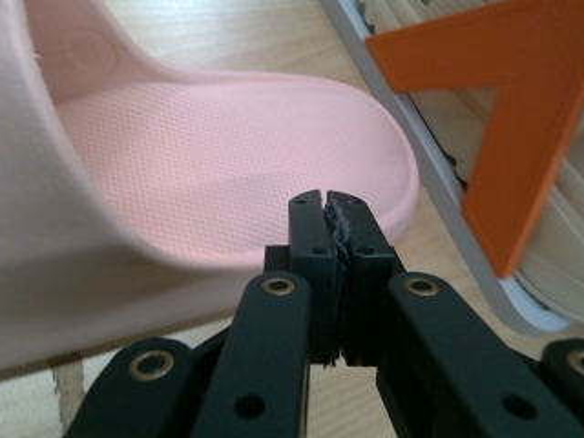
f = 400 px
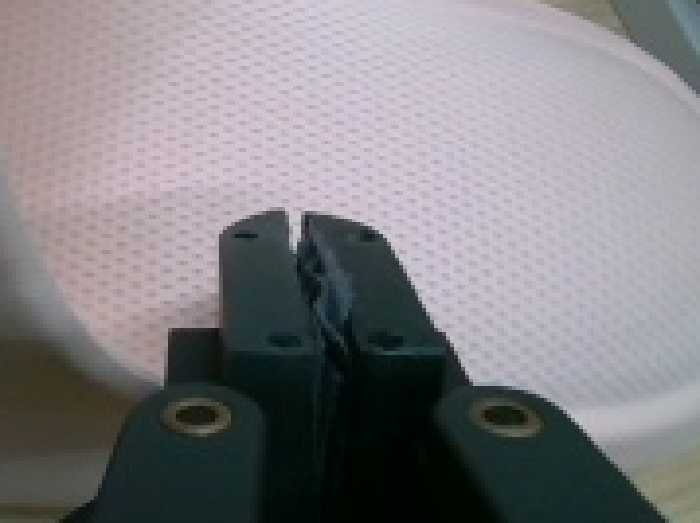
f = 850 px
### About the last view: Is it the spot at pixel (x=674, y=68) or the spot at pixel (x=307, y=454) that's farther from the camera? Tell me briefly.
The spot at pixel (x=674, y=68) is more distant.

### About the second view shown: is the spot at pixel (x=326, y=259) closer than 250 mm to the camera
Yes

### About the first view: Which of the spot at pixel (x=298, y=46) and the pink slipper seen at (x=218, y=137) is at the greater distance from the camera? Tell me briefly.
Looks like the spot at pixel (x=298, y=46).

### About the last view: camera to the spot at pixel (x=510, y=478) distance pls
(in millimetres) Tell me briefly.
Around 68 mm.

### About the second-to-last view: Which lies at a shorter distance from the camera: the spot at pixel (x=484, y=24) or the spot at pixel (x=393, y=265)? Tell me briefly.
The spot at pixel (x=393, y=265) is nearer the lens.

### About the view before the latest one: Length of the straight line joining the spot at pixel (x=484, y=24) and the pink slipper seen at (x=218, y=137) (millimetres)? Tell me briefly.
roughly 116 mm

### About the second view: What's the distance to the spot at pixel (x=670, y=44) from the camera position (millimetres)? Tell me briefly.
Looks like 206 mm.

